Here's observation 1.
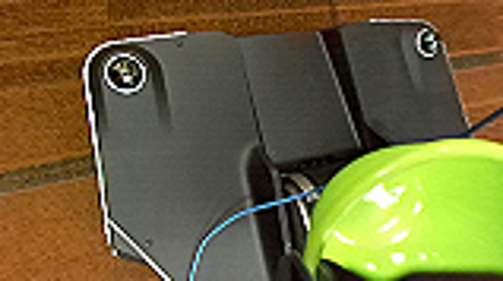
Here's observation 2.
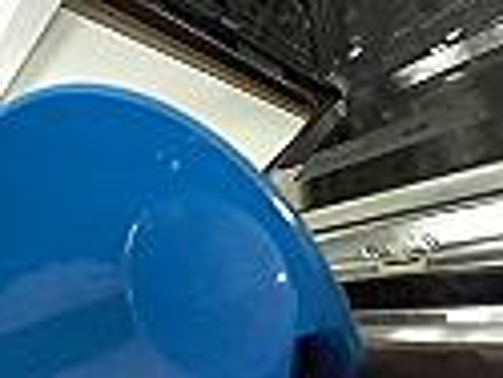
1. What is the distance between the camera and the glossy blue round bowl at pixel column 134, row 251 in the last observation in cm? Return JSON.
{"answer_cm": 19.2}
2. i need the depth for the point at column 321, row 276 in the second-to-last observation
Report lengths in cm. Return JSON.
{"answer_cm": 12.5}
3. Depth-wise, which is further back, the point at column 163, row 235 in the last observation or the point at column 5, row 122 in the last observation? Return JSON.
{"answer": "point at column 163, row 235 in the last observation"}
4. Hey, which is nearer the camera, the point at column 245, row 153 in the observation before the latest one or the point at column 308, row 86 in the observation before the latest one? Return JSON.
{"answer": "point at column 245, row 153 in the observation before the latest one"}
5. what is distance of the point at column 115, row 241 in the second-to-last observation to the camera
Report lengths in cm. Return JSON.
{"answer_cm": 37.4}
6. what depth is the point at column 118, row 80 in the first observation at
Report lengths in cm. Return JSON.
{"answer_cm": 40.1}
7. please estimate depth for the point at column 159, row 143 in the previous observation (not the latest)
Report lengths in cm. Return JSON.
{"answer_cm": 40.3}
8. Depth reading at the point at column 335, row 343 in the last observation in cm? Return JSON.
{"answer_cm": 8.7}
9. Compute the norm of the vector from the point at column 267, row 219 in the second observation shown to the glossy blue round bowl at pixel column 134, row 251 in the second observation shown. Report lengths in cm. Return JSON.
{"answer_cm": 10.4}
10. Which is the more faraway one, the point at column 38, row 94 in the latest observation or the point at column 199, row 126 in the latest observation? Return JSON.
{"answer": "point at column 38, row 94 in the latest observation"}
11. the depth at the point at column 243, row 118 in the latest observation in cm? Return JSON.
{"answer_cm": 82.6}
